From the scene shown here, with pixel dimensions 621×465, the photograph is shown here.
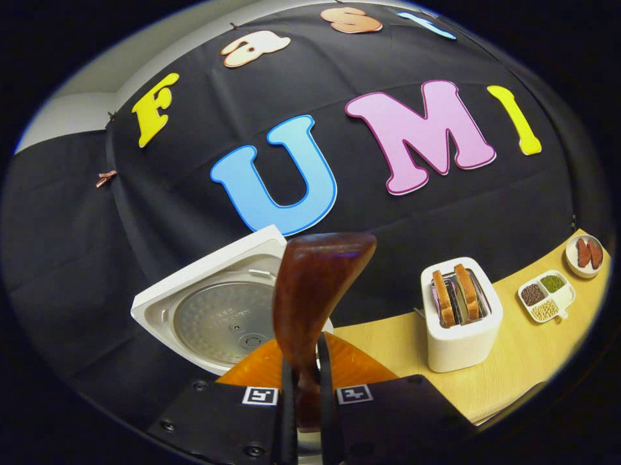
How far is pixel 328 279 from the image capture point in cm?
6.3

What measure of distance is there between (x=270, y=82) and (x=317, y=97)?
159mm

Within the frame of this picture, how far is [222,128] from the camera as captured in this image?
0.524 meters

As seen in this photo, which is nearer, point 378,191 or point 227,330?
point 227,330

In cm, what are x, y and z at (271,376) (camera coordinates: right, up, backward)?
(-1.7, -7.5, -7.2)

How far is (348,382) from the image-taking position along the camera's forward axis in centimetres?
6.6

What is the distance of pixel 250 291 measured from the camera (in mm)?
220

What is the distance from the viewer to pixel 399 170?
45.4cm

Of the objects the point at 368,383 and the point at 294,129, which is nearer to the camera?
the point at 368,383

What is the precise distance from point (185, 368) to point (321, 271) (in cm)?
103.3

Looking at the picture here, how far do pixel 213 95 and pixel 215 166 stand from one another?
0.304 m

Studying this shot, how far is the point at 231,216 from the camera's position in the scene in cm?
58.1

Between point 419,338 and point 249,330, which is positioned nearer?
point 249,330

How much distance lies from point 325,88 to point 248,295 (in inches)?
22.15

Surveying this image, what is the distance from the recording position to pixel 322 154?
1.586 ft

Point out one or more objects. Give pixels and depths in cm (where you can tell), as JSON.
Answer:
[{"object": "spoon", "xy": [315, 290], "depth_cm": 6.4}, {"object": "little round plate", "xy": [586, 253]}]

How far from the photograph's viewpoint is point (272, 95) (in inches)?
17.79

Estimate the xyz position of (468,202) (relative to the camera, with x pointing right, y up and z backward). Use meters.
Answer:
(0.420, 0.093, -0.427)
